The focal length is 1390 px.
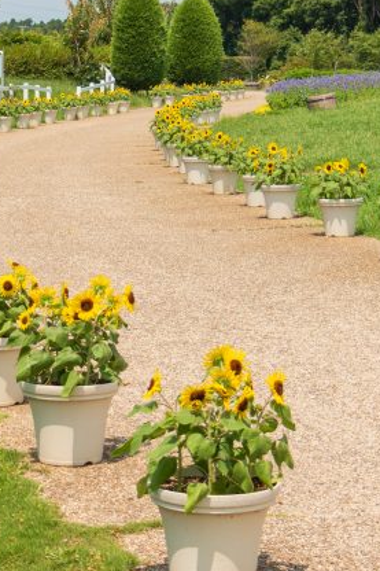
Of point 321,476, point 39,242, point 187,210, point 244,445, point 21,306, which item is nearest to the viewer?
point 244,445

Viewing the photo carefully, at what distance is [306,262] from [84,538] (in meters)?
7.10

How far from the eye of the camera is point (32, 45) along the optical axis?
46.2 m

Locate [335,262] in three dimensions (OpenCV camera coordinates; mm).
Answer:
(1283, -202, 12270)

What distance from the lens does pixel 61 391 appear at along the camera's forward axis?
6.30 m

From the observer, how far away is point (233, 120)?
29899 millimetres

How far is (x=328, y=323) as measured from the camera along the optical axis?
9658mm

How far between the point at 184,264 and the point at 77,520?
6630 millimetres

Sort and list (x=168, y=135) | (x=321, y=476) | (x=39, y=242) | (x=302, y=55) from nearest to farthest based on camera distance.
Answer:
(x=321, y=476), (x=39, y=242), (x=168, y=135), (x=302, y=55)

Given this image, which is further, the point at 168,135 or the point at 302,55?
the point at 302,55

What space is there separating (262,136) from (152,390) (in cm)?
1991

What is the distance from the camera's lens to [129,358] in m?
8.58

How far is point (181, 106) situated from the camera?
27755mm

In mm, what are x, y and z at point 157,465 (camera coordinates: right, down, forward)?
(-114, 622, 4882)

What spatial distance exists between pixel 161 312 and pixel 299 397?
2.55m

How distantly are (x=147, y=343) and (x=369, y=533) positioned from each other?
3735 millimetres

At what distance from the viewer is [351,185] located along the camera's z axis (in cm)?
1382

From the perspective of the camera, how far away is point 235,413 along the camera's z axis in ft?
16.1

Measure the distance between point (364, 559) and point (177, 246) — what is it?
8.33m

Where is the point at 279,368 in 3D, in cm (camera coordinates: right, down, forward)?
(52, 48, 823)

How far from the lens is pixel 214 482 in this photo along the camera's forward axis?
4825 mm

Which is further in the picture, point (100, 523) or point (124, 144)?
point (124, 144)

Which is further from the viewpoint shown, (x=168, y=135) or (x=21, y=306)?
(x=168, y=135)
